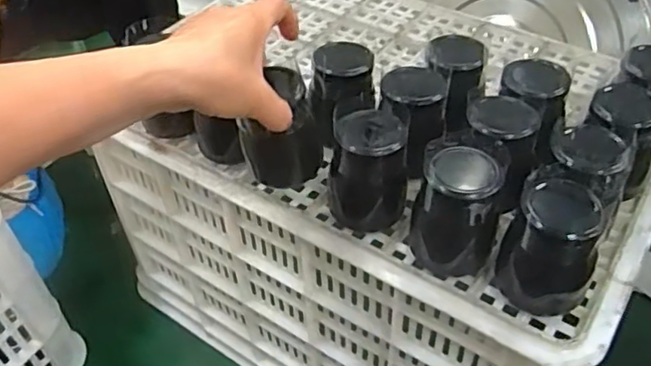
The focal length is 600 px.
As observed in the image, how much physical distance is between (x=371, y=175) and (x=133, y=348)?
53.7 cm

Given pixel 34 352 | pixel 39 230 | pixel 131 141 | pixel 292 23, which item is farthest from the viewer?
pixel 39 230

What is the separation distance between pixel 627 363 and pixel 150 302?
2.271 feet

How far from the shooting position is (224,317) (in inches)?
30.56

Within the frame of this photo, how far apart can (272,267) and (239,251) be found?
0.042 meters

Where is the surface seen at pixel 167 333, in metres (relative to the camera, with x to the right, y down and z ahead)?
(-0.225, 0.214, 0.855)

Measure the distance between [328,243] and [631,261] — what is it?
251 millimetres

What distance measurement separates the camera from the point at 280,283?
2.072 ft

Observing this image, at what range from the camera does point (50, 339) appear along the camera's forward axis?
75.6 cm

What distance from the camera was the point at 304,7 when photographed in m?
0.799

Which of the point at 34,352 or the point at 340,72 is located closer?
the point at 340,72

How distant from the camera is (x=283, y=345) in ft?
2.390

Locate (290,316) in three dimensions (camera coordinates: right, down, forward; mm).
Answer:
(-39, 147, 661)

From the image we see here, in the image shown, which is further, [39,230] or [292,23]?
[39,230]

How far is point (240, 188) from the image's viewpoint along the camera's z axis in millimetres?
566

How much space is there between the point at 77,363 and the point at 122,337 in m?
0.066

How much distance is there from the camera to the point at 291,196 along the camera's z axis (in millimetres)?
562

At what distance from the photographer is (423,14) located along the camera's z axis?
2.557ft

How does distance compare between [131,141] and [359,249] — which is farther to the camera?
[131,141]

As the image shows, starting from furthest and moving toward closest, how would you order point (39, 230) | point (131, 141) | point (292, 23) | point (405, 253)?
point (39, 230), point (131, 141), point (405, 253), point (292, 23)

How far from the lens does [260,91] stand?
0.401 m

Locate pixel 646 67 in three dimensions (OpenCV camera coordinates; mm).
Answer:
(286, -103, 534)

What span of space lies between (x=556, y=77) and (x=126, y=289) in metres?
0.672
